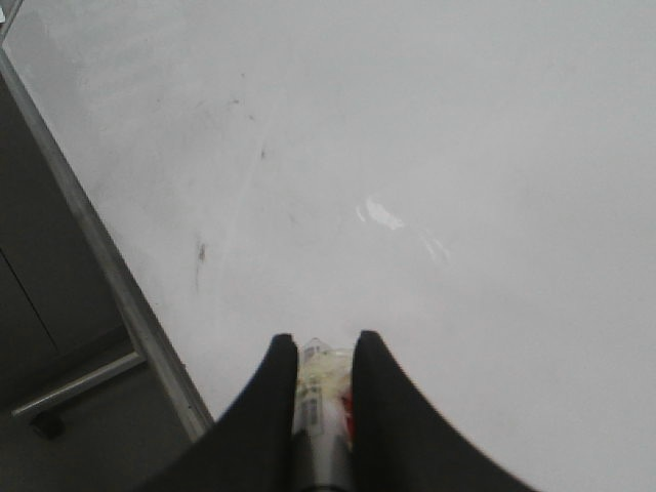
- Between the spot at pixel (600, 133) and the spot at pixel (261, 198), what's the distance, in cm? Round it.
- My estimate is 18 centimetres.
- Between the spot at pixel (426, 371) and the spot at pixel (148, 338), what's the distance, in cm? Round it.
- My estimate is 20 centimetres.
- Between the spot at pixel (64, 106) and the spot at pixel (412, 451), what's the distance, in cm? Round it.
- My estimate is 53 centimetres.
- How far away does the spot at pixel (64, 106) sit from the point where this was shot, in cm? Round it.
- 50 centimetres from the camera.
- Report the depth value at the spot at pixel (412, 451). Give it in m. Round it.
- 0.07 metres or so.
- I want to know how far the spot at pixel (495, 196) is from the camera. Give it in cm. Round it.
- Looks like 21 centimetres.
